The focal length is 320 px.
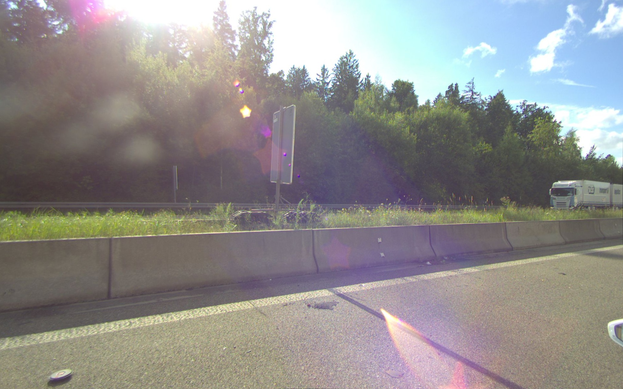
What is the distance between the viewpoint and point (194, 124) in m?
24.8

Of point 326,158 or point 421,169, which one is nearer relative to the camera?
point 326,158

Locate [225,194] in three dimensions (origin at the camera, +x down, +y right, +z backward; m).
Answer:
(-0.03, -7.53, -27.97)

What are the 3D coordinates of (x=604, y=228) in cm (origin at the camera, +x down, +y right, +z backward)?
(141, 1285, -1395)

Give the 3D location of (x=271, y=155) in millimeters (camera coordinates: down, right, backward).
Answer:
(-897, -957, -7698)

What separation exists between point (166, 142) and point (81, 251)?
21045 millimetres

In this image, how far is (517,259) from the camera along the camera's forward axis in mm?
7798

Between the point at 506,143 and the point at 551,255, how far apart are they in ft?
167

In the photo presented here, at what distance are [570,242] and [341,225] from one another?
9514 millimetres

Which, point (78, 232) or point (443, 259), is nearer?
point (78, 232)

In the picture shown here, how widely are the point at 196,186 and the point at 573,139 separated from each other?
65.8 m

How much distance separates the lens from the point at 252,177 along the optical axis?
2840 cm

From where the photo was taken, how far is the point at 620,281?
5.90 m

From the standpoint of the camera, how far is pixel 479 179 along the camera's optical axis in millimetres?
47861

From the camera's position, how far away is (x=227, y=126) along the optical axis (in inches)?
1034

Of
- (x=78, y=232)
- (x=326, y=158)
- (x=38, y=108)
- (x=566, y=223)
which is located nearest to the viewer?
(x=78, y=232)

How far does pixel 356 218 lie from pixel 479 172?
162ft

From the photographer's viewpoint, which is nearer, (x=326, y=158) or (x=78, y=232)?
(x=78, y=232)

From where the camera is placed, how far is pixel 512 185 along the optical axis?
49.4 metres

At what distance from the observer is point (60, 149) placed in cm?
2135

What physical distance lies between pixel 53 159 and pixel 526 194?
6151cm

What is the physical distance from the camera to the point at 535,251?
904 centimetres

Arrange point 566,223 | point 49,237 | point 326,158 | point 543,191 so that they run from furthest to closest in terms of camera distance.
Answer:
point 543,191 → point 326,158 → point 566,223 → point 49,237
